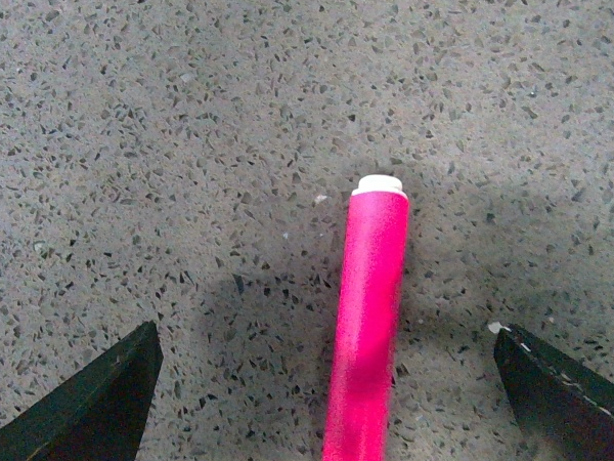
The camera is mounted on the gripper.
> Does the end effector need a leftward or rightward shift to align with the pink pen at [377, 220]?
Right.
> In image space from the wrist cam, does the gripper go up or down toward the pink pen?
Up.
